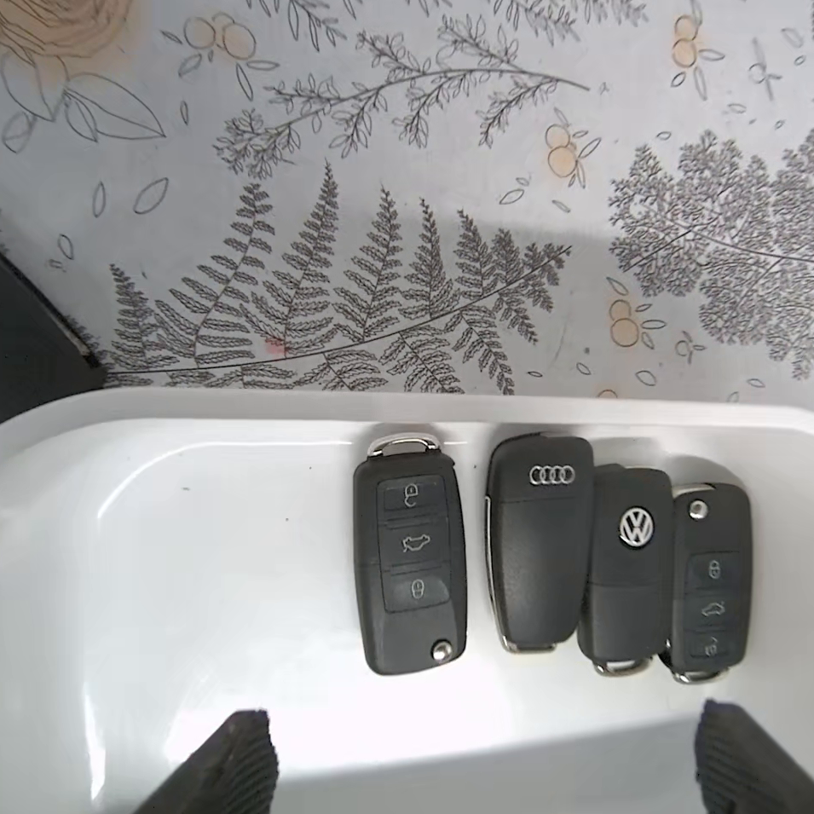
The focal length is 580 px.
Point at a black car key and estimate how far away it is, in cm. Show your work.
Location: (407, 496)
Edges: (356, 554), (465, 552)
Apparent span = √((465 - 356)² + (554 - 552)²) = 109 px
Actual span ≈ 3.3 cm
Depth = focal length × actual span / apparent span = 580 × 3.3 / 109 = 17.6 cm
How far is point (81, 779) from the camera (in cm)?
16.9
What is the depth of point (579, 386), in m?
0.206
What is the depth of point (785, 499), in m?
0.197
